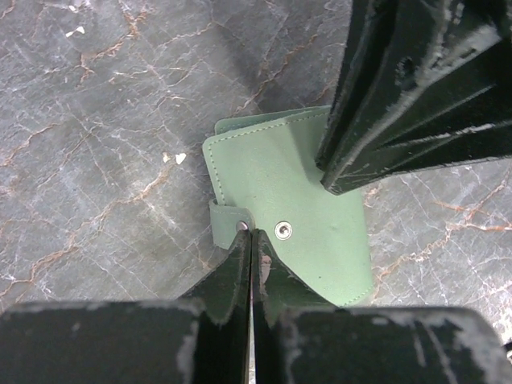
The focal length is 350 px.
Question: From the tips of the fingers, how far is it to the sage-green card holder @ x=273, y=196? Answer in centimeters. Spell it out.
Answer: three centimetres

